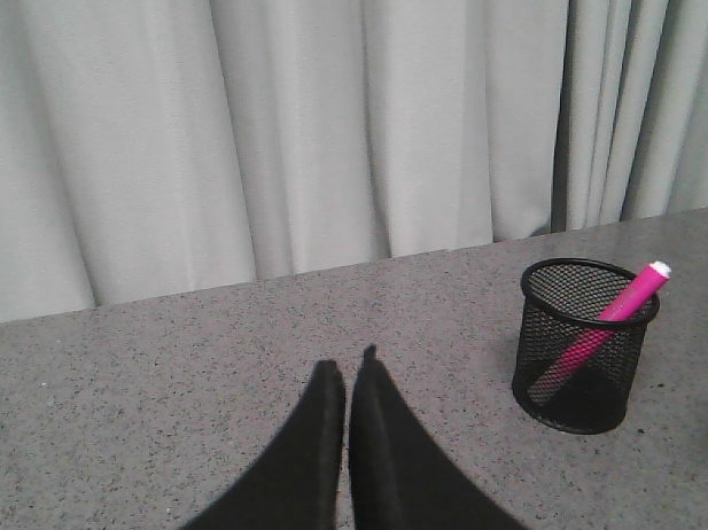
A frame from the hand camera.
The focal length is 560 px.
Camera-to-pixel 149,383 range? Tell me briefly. Estimated at 459 mm.
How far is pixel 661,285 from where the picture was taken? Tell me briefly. Roughly 374 mm.
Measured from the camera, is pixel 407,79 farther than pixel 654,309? yes
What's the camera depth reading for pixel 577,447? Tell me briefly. The camera is 398 mm from pixel 577,447.
